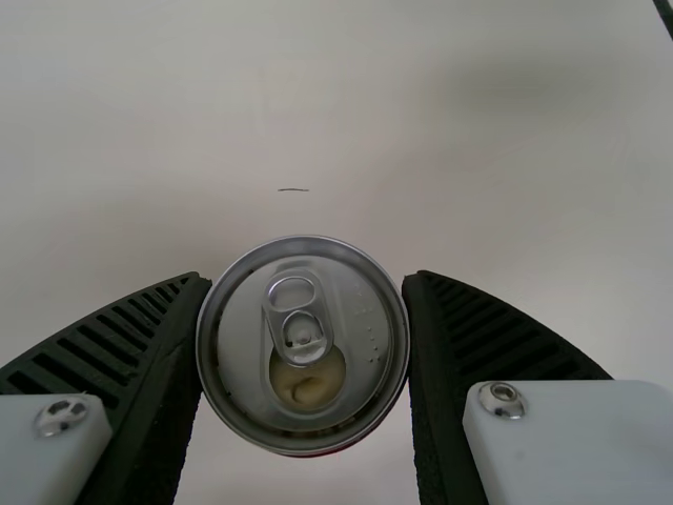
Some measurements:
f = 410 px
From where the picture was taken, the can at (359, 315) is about 4.3 inches away.
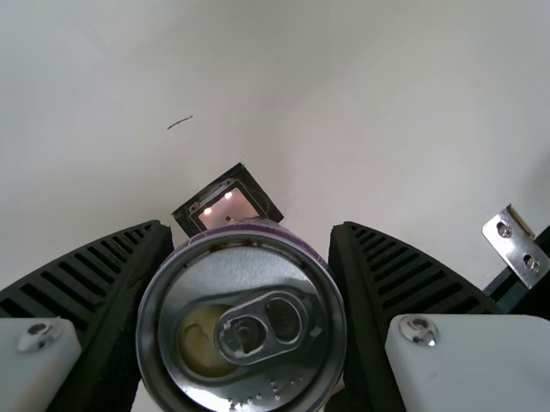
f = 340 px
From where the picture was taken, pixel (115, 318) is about 3.1 inches away.
